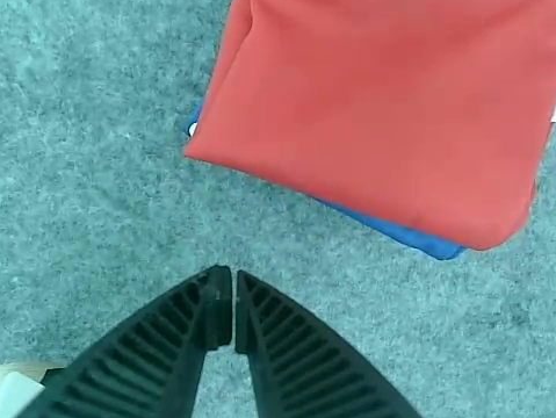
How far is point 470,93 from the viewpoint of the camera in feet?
0.710

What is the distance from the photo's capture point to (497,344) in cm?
32.1

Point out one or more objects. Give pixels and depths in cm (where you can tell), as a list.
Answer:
- folded red shirt [410, 71]: 21.5 cm
- blue shirt [443, 246]

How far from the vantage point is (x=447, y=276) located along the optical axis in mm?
305

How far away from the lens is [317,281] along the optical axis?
11.26 inches

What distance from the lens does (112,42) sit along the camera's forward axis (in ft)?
0.786

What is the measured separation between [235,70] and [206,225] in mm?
87

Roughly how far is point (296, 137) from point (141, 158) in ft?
0.274

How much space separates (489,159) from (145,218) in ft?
0.524

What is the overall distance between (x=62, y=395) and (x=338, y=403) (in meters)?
0.046

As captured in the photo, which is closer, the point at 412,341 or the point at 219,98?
the point at 219,98

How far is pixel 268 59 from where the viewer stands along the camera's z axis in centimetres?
21.1

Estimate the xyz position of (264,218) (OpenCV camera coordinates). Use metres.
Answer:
(-0.007, 0.005, 0.272)

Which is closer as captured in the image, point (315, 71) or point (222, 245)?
point (315, 71)

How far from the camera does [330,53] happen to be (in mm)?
212

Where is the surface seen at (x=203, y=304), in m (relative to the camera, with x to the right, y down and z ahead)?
(-0.017, 0.021, 0.117)

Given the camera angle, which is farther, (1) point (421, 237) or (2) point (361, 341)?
(2) point (361, 341)

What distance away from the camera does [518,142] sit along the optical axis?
0.217 m
